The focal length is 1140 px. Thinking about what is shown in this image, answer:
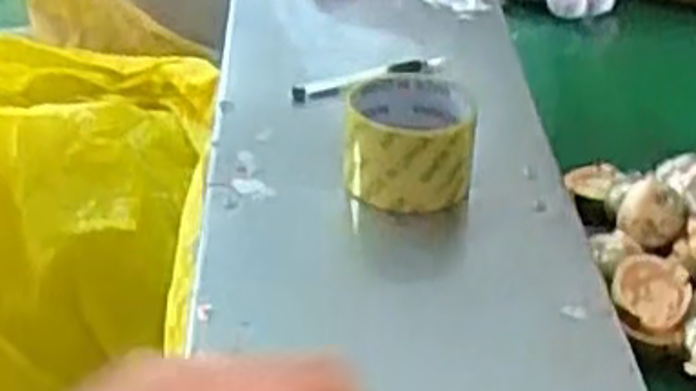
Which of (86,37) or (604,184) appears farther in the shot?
(86,37)

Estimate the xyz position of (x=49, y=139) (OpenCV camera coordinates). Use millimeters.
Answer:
(-229, -43, 944)

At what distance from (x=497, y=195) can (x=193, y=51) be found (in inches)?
15.69

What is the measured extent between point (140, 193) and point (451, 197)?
0.316 metres

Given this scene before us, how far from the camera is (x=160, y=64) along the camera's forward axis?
3.562 feet

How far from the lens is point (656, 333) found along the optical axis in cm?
64.4

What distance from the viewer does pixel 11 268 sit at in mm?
910

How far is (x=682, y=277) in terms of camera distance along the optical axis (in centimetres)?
67.1

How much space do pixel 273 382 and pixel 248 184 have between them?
41.1cm

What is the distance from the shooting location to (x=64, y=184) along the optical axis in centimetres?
93.1

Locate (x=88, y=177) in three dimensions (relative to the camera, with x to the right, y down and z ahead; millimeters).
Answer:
(-200, -13, 941)

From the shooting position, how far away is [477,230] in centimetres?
78.2

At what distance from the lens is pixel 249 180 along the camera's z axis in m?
0.750

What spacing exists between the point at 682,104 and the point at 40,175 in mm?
660

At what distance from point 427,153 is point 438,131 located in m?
0.016

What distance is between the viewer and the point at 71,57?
1.162 metres

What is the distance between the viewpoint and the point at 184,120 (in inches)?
40.99

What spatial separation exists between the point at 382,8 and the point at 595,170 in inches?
14.62

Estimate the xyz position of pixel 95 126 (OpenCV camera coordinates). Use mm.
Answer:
(-201, -55, 974)
